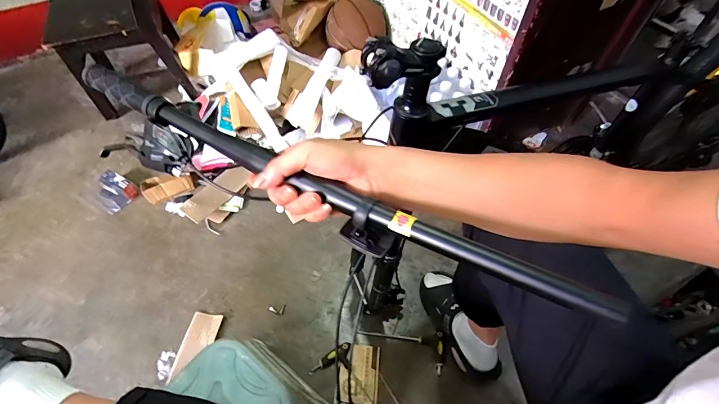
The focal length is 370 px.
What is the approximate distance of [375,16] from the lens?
1.35 metres

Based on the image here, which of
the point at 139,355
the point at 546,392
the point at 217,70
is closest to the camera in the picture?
the point at 546,392

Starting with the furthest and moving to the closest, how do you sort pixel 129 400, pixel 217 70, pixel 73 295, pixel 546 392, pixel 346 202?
pixel 217 70, pixel 73 295, pixel 129 400, pixel 546 392, pixel 346 202

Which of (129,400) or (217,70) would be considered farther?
(217,70)

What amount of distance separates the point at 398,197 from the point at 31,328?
1056 mm

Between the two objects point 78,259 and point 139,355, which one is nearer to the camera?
point 139,355

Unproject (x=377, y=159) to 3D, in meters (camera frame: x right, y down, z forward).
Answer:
(0.018, -0.042, 0.365)

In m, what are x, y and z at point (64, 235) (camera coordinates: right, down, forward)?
(-0.840, 0.095, 1.047)

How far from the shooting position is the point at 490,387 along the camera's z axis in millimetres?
831

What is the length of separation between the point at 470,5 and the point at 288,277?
2.974 ft

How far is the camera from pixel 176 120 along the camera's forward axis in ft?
1.44

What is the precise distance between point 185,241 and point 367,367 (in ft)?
2.01

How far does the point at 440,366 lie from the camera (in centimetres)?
84.4

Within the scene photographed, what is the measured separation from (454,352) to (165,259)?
0.80 m

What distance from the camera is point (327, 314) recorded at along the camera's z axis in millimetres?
923

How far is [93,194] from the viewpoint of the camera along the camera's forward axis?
3.612ft

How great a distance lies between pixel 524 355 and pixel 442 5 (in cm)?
102.2

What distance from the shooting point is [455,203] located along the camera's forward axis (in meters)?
0.37

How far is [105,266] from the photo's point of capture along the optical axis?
99.1cm

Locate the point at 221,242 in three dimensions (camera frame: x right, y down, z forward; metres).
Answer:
(-0.390, 0.113, 1.038)

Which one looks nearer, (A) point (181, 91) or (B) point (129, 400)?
(B) point (129, 400)

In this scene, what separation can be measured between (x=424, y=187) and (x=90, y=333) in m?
0.95

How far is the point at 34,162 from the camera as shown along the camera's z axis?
1.21 m
